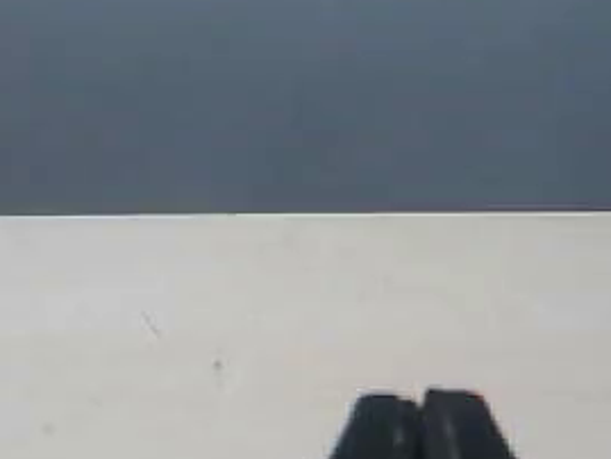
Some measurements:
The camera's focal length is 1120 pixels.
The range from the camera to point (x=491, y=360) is 54.5 centimeters.
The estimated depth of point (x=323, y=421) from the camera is 50.7 centimeters.
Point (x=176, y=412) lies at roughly 52.1 centimeters from the camera.
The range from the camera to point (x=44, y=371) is 55.7 centimeters.
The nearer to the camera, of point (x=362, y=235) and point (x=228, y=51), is point (x=362, y=235).
